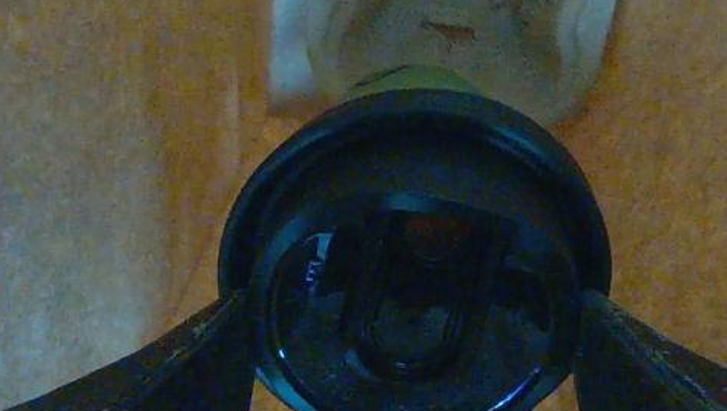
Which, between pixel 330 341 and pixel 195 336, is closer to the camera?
pixel 195 336

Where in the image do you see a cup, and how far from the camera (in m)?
(417, 230), 0.137 m

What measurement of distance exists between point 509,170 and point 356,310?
4.3 centimetres

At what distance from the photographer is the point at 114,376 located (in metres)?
0.096

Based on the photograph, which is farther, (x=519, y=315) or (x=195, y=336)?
(x=519, y=315)

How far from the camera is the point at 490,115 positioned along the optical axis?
0.442ft

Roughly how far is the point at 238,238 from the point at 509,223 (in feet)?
0.194

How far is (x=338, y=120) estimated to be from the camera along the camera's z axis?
13.8cm

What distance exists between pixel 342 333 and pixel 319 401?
1.7 centimetres

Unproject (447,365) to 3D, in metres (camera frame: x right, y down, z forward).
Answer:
(0.018, 0.035, 0.141)

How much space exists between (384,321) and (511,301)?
2.7 centimetres

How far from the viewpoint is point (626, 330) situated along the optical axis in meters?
0.108

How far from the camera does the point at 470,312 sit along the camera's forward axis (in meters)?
0.136

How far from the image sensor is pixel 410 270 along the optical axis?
5.47 inches

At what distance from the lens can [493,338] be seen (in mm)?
139

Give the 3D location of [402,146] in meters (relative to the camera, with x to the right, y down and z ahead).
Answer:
(0.008, -0.012, 0.135)

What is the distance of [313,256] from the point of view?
13.9cm
